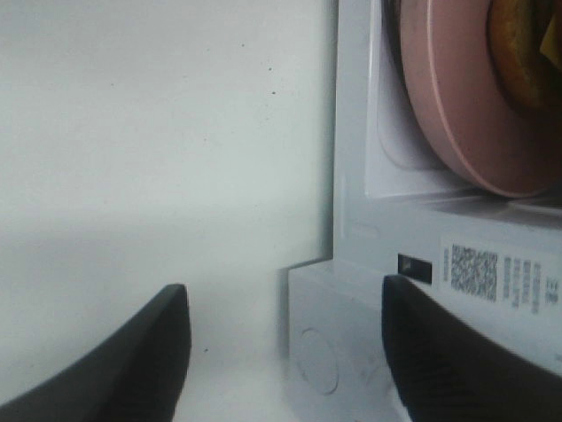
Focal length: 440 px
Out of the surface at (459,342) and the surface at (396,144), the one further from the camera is the surface at (396,144).
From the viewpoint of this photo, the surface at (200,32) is 22 cm away.
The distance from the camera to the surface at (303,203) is 28 cm.
